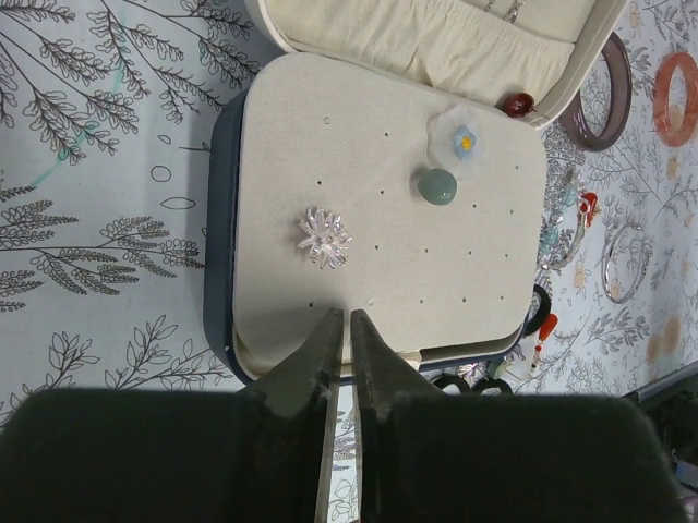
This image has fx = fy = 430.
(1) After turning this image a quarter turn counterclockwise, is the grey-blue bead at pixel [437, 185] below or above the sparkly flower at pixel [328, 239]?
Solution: above
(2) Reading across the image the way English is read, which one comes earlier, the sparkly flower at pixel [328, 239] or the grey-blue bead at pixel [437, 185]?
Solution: the sparkly flower
